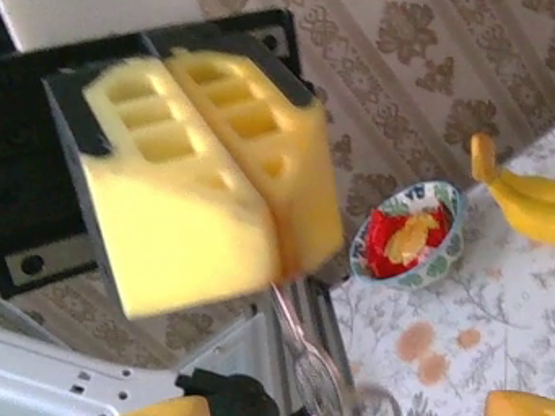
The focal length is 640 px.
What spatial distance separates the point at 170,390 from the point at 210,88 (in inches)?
13.45

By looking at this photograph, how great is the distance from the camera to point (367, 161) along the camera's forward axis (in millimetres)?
724

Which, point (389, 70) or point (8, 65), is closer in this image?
point (8, 65)

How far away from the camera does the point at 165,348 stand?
2.672ft

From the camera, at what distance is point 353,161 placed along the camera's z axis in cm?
72.4

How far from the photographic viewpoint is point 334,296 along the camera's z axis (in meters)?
0.691

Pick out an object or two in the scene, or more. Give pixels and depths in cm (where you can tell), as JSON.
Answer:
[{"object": "small bowl", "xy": [409, 236], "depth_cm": 59.5}, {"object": "thin metal stem", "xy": [290, 311]}]

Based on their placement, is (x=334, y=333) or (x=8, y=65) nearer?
(x=8, y=65)

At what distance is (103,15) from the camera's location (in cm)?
16.7

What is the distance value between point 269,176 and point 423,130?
62.3cm

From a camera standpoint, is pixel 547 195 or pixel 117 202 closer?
pixel 117 202

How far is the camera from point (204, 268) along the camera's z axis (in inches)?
4.58

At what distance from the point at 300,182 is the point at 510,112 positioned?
65.5cm

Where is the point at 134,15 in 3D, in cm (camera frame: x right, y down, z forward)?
(-3.8, -5.1, 17.0)

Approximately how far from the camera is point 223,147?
0.401ft

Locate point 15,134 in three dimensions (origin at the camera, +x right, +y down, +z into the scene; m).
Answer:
(-0.064, -0.018, 0.162)

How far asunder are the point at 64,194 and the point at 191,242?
7.2 centimetres

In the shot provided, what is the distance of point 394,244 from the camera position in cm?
60.9
